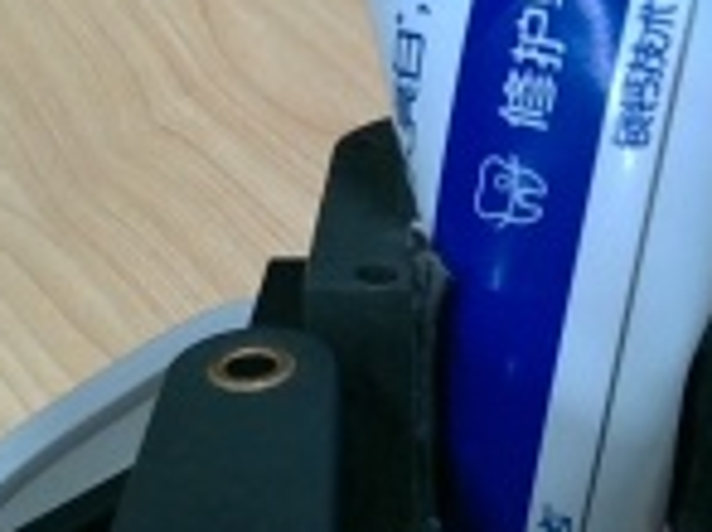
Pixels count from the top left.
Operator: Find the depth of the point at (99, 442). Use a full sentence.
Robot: The depth at the point at (99, 442) is 16.8 centimetres.
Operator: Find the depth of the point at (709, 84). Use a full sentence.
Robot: The depth at the point at (709, 84) is 6.7 centimetres.
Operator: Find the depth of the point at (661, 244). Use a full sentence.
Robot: The depth at the point at (661, 244) is 7.2 centimetres.
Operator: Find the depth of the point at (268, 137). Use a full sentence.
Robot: The depth at the point at (268, 137) is 33.7 centimetres.
